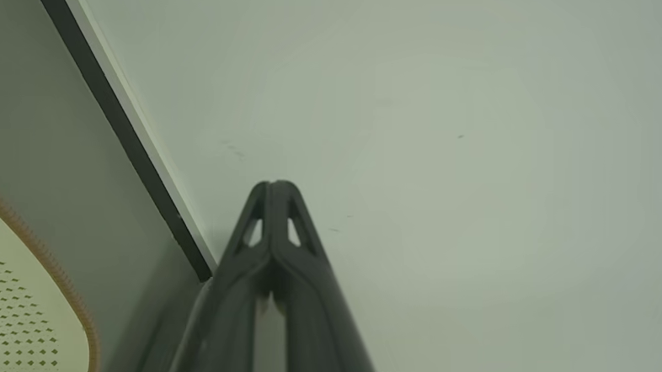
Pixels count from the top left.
Operator: I want to know how far pixel (627,107) is from the camera.
Robot: 67.0 cm.
Operator: Find the depth of pixel (381,85).
Robot: 65.0 cm.
Operator: Is pixel (349,18) nearer the camera than pixel (437,176), or is it the reverse?
Robot: Pixel (349,18).
